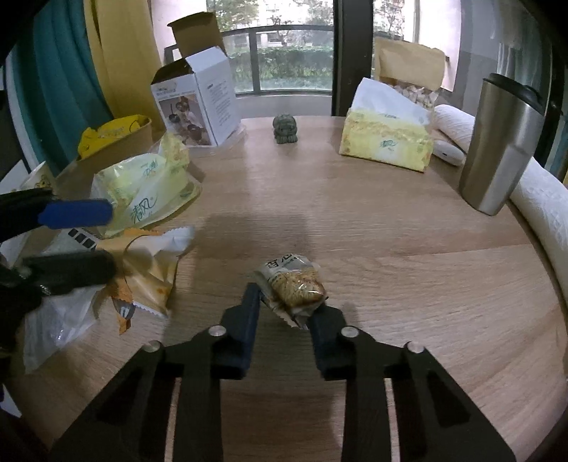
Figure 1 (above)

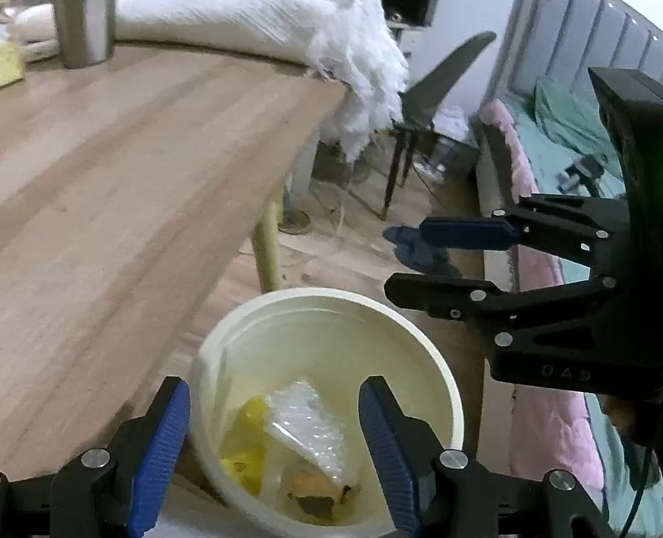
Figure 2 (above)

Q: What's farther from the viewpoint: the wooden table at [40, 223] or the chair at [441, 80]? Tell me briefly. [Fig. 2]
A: The chair, by depth.
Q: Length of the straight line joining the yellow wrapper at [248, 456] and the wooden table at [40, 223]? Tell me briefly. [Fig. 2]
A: roughly 13.9 inches
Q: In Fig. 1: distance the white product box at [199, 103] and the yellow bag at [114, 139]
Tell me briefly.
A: Around 7.3 inches.
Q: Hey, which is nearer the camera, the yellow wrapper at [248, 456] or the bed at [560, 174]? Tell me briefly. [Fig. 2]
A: the yellow wrapper
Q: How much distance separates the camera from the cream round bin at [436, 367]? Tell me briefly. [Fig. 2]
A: Roughly 13.4 inches.
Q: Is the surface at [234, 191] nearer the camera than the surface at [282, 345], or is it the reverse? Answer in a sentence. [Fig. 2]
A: That's the surface at [234, 191].
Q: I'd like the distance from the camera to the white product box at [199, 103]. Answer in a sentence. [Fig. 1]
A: I'd say 9.4 inches.
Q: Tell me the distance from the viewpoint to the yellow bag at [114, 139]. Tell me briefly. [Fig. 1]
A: Looks like 10.6 inches.
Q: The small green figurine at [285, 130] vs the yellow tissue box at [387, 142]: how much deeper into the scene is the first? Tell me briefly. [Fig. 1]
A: Roughly 2.2 inches farther from the camera.
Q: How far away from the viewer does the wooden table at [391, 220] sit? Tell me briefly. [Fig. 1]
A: Roughly 7.1 inches from the viewpoint.
